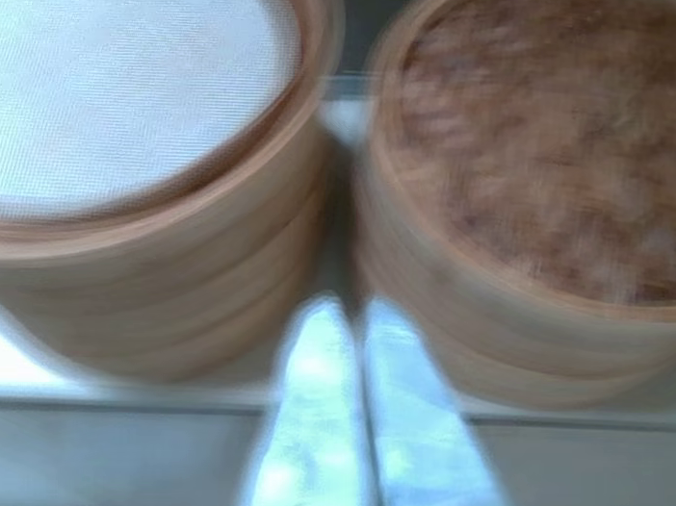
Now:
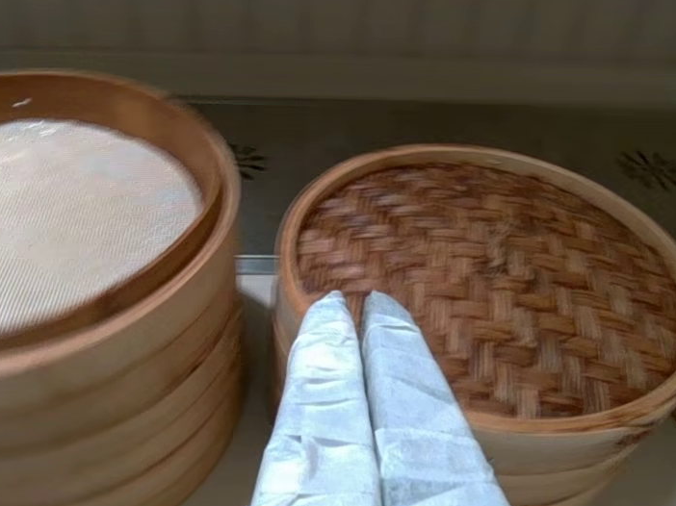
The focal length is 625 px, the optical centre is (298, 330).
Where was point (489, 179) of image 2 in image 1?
[623, 6]
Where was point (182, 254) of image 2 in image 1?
[272, 113]
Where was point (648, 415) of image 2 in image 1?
out of view
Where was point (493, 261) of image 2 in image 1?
[612, 119]
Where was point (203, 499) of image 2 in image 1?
[279, 341]
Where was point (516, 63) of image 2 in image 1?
out of view
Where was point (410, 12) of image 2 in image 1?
out of view
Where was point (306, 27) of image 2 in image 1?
out of view
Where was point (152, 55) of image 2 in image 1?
out of view
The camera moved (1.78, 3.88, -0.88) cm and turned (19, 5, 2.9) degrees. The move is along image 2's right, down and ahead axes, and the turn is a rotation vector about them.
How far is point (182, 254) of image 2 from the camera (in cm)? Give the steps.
In image 1: (272, 113)
Lens distortion: small
With the camera's turn undone = (272, 113) rotated by (-19, -5, -2.9) degrees = (214, 330)
Shift in y = 330 − 254 = 76 px
Pixels from centre = 330 − 330 = 0 px
Depth = (focal length × move down − pixels from centre × move ahead) / shift = (625 × 3.88 − 0 × (-0.88)) / 76 = (2425 − 0) / 76 = 2425 / 76 = 31.9 cm
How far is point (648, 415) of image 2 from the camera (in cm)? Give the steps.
In image 1: out of view, so can't triangulate
Depth by eye ≈ 32.2 cm
